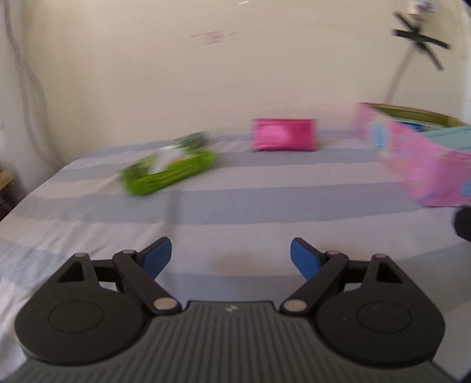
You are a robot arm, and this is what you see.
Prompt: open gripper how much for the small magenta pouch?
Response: About 0.050 metres, judging by the image.

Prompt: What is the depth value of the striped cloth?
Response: The depth is 0.216 metres.

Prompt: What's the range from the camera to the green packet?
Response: I'd estimate 0.263 metres.

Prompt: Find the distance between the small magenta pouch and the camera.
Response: About 0.319 metres from the camera.

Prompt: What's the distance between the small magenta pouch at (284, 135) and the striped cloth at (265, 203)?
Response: About 0.150 metres, straight-line.

